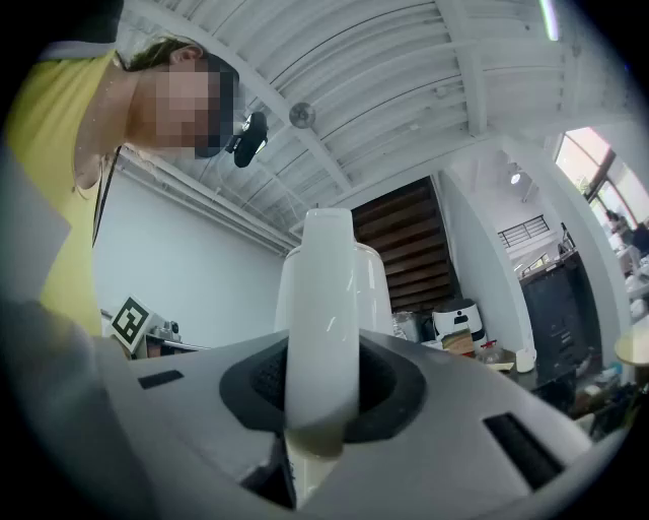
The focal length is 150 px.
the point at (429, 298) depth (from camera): 256cm.
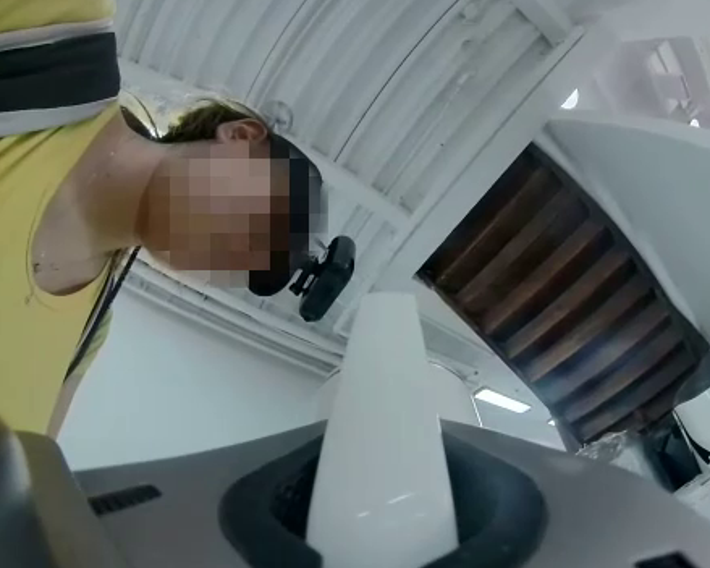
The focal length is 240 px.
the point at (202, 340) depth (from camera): 203cm.
